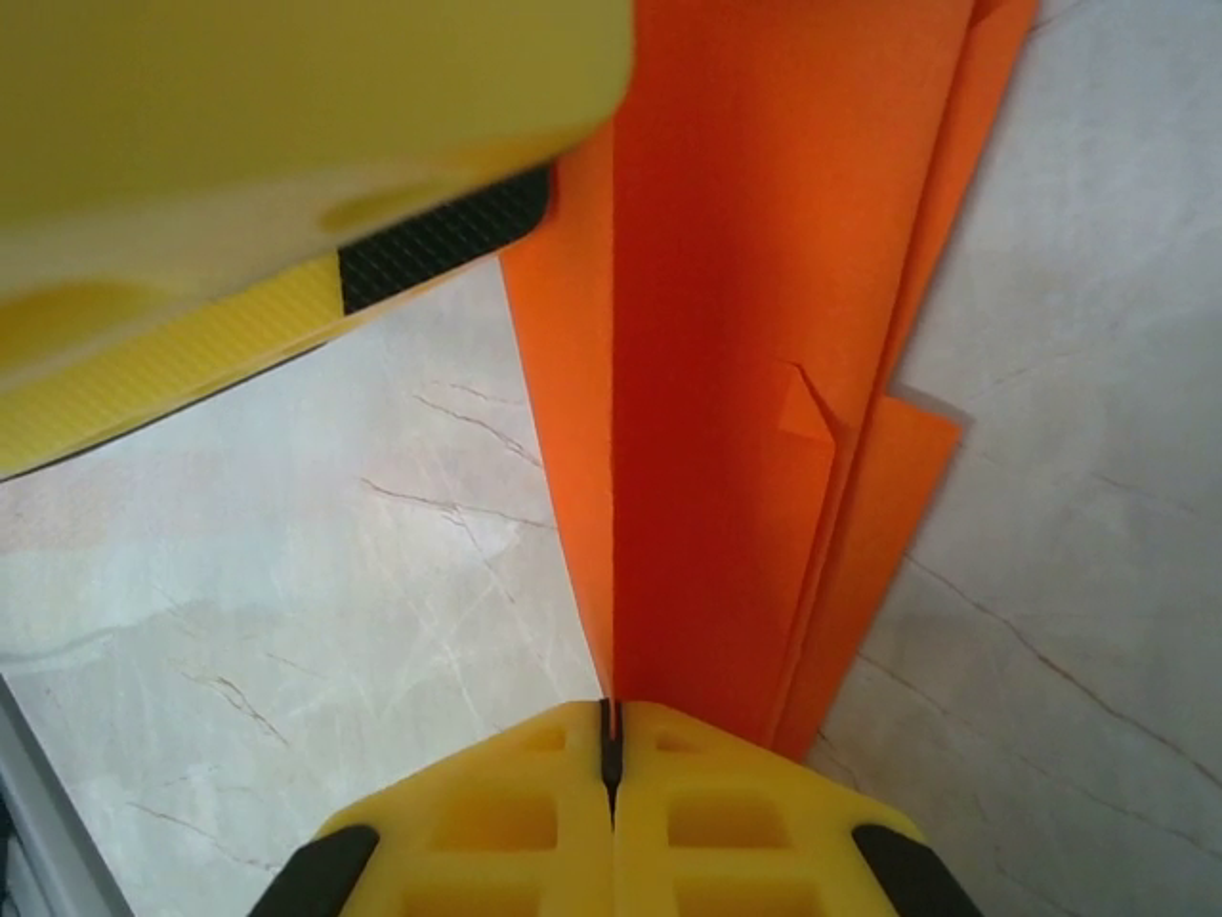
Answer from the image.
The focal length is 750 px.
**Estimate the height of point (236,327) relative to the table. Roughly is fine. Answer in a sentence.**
It's 0.05 m up.

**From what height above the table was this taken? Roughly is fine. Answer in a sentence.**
It's 0.08 m up.

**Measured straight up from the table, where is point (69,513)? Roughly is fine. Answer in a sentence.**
It's 0.00 m up.

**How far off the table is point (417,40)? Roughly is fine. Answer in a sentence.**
Its height is 0.06 m.

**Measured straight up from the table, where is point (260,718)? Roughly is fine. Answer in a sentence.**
Its height is 0.00 m.

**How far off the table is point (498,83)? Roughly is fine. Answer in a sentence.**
Its height is 0.06 m.

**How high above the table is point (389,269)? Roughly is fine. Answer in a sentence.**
It's 0.04 m up.

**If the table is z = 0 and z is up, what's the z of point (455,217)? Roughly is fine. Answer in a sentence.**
It's 0.03 m up.

